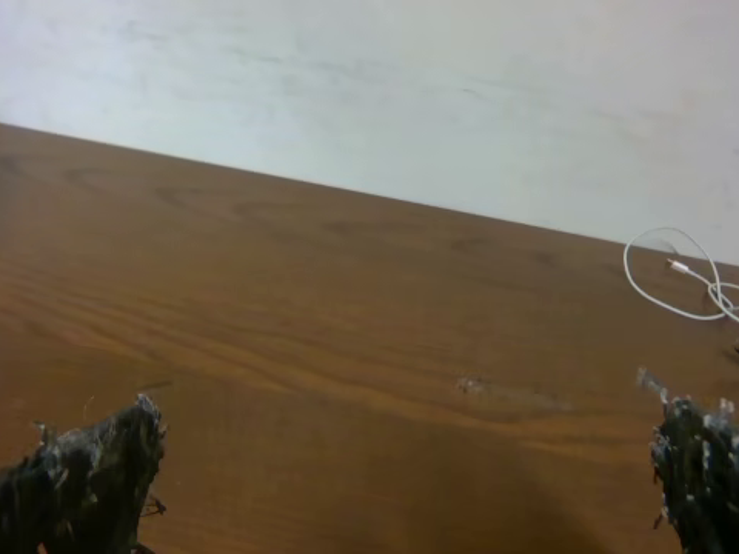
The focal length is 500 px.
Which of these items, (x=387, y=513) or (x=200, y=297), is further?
(x=200, y=297)

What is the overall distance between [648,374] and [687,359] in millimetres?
53

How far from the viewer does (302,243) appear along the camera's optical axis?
0.50 metres

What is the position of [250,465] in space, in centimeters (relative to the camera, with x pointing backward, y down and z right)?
(-28.3, 10.5, -6.6)

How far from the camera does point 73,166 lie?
596 millimetres

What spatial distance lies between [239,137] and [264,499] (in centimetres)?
47.5

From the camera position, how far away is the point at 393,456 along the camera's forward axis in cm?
29.7

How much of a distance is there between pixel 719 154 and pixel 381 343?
0.44 meters

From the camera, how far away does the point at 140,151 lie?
0.66 meters

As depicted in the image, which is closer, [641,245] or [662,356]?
[662,356]

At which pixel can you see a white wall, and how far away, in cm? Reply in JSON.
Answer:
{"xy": [447, 93], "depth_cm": 54.9}

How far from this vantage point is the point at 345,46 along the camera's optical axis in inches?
21.56

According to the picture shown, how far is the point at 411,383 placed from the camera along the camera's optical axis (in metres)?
0.35

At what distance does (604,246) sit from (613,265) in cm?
4.4

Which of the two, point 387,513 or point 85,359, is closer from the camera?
point 387,513

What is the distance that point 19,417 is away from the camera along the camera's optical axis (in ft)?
0.97

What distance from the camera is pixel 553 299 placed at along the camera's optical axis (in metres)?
0.47

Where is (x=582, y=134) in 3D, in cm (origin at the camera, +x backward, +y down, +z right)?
(-54.1, -15.8, 23.7)
